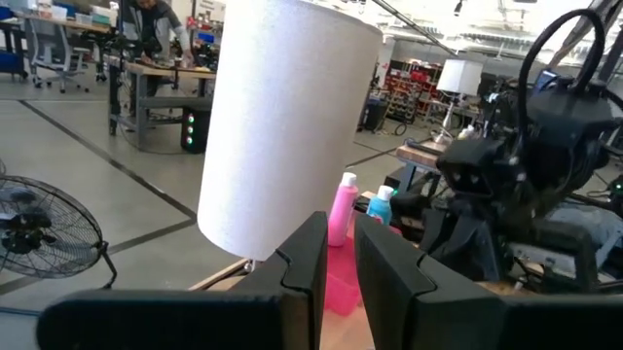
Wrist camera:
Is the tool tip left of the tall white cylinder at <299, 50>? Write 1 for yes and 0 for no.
0
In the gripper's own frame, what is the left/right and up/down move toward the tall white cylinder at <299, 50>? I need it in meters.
0.022 meters to the left, 0.066 meters up.
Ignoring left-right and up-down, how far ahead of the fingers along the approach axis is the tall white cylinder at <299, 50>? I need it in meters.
0.181 meters.
